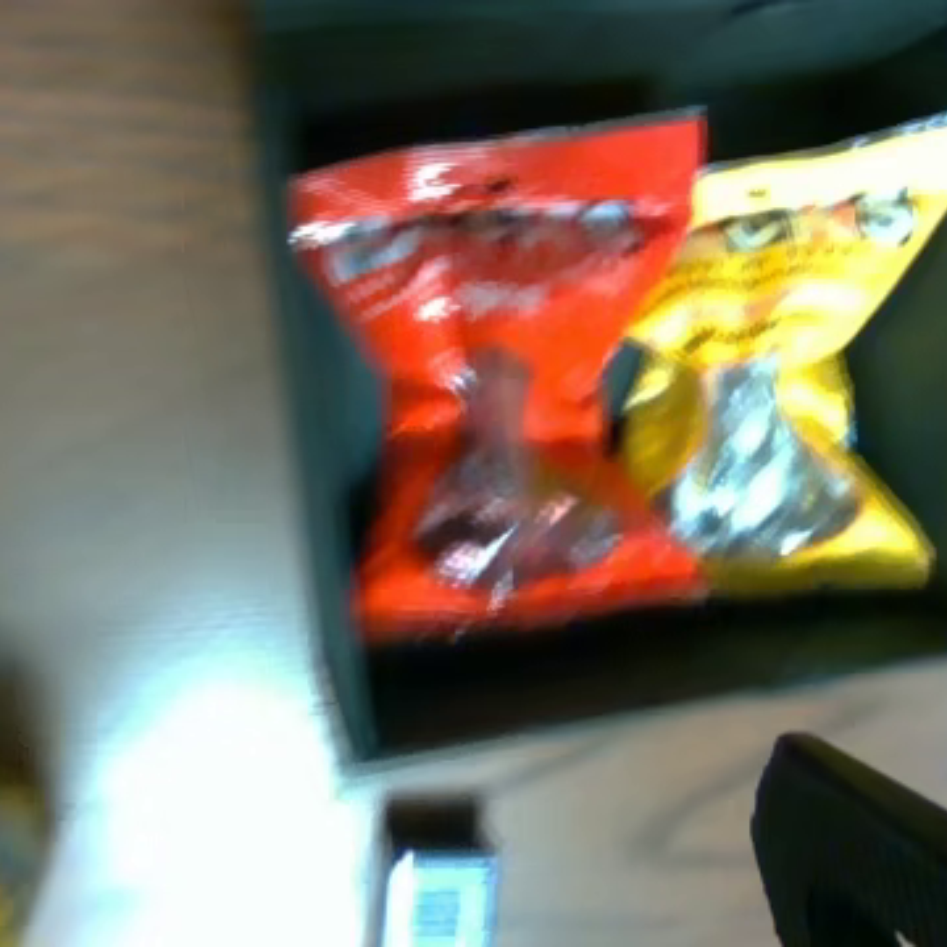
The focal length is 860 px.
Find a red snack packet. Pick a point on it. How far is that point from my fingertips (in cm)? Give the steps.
Where the fingertips would meet: pixel (348, 776), depth ≈ 9.5 cm
Red snack packet: pixel (487, 248), depth ≈ 23.3 cm
Forward = object depth − fingertip depth = 23.3 − 9.5 = 13.8 cm
Right of the fingertips ≈ 3.7 cm
Down from the fingertips ≈ -9.5 cm
Straight-line distance = √(forward² + right² + down²) = √(13.8² + 3.7² + (-9.5)²) = 17.2 cm
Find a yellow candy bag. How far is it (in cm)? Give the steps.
Position in the image: (814, 219)
Edge pixels: (761, 592), (816, 151)
Apparent span = √((816 − 761)² + (592 − 151)²) = 444 px
Physical span ≈ 13.5 cm
Distance = focal length × physical span ÷ apparent span = 860 × 13.5 ÷ 444 = 26.1 cm
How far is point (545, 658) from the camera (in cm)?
26.8
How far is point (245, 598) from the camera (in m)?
0.289
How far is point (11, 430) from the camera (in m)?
0.271
